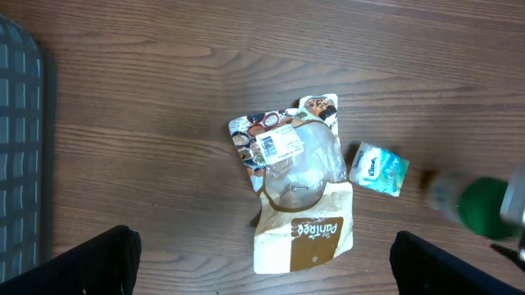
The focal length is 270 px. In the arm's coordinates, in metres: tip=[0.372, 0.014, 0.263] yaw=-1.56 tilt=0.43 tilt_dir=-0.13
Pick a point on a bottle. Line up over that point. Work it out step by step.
Bottle: at (475, 204)
Where the gripper would land: (250, 168)
Offset right in the image ~ 0.239 m
Offset up in the image ~ -0.031 m
Image right, in the arm's axes = (cos(yaw), sin(yaw)) = (cos(-1.56), sin(-1.56)) = (0.011, -1.000)
Image up, in the arm's axes = (-sin(yaw), cos(yaw)) = (1.000, 0.011)
Move = offset right * image right + offset up * image up = 0.239 * (0.011, -1.000) + (-0.031) * (1.000, 0.011) = (-0.028, -0.239) m
Goal = tip + move = (0.372, 0.014) + (-0.028, -0.239) = (0.344, -0.225) m
Distance to move = sqrt((-0.028)**2 + (-0.239)**2) = 0.241 m
Lined up before the move (within 0.02 m)? 0.241 >= 0.02, so no
